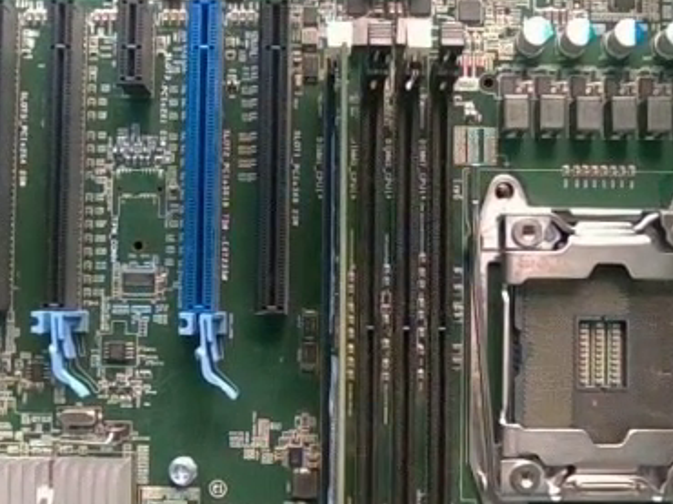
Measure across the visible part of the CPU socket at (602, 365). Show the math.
Physical size ≈ 8.4 cm
Edges: (602, 210), (602, 503)
Apparent size = 503 - 210 = 293 px
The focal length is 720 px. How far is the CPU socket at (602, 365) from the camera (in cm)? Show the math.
Distance = focal length × physical size / apparent size = 720 × 8.4 / 293 = 20.6 cm
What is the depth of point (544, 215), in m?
0.21
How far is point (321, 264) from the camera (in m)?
0.21
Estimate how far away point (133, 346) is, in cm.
21.0
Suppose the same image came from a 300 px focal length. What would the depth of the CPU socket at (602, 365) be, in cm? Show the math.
Distance = focal length × physical size / apparent size = 300 × 8.4 / 293 = 8.6 cm
